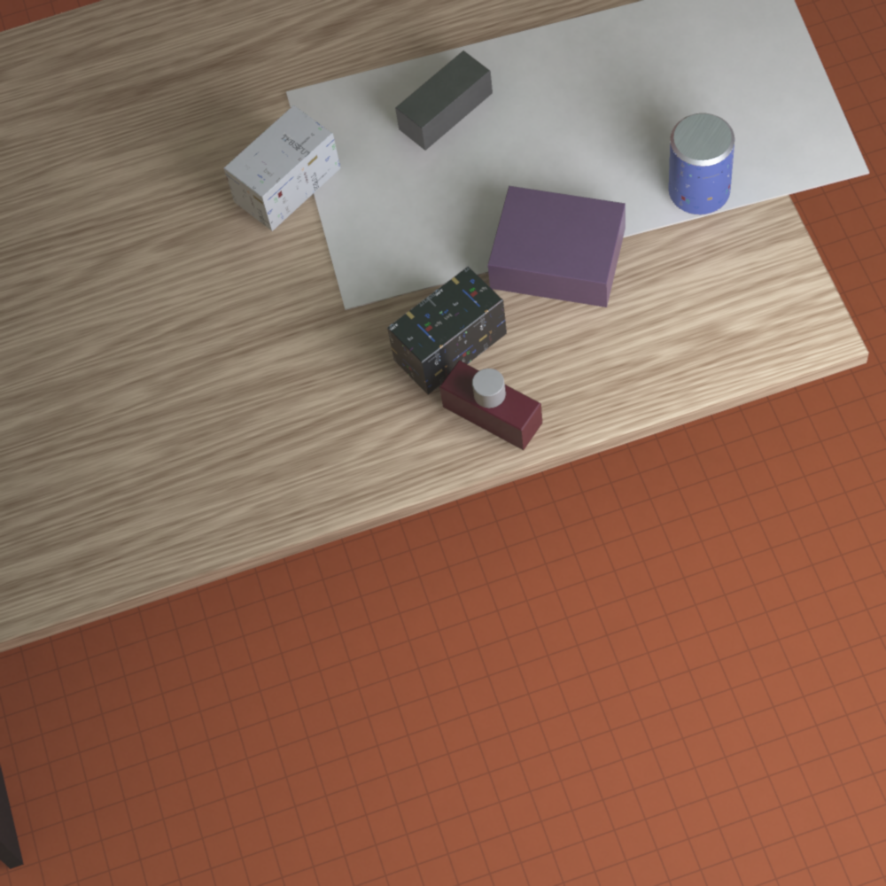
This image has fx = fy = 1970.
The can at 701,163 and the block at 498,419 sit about 0.38 m from each other.
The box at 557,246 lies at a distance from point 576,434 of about 0.22 m.
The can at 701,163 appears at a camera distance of 2.26 m.
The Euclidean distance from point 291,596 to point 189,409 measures 0.69 m.
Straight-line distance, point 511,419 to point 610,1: 0.64 m.
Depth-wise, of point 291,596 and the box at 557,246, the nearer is the box at 557,246.
